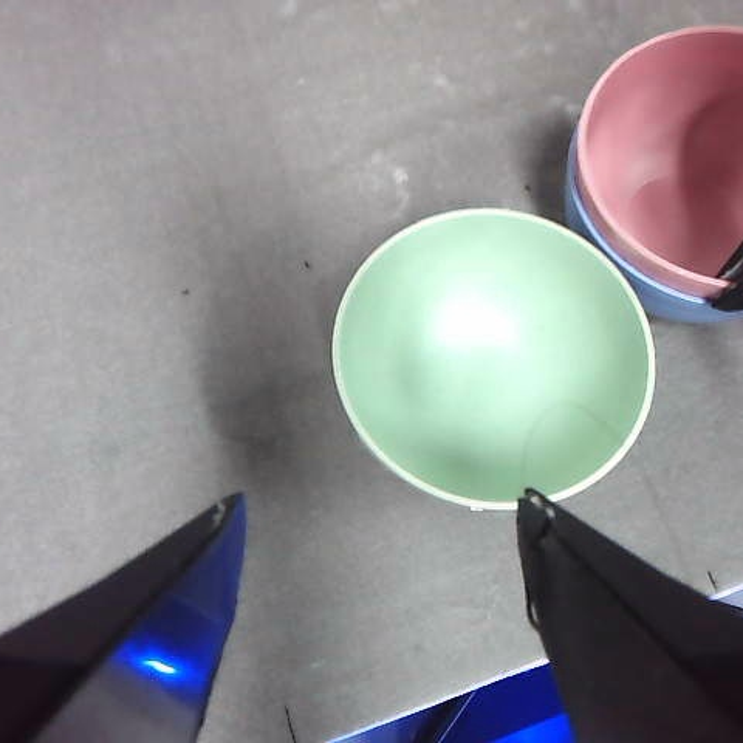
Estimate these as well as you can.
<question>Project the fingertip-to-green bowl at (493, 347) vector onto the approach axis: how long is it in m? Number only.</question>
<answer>0.260</answer>
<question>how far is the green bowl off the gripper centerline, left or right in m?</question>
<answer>0.062 to the right</answer>
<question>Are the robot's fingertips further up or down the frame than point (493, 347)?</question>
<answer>down</answer>
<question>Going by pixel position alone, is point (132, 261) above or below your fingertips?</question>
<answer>above</answer>
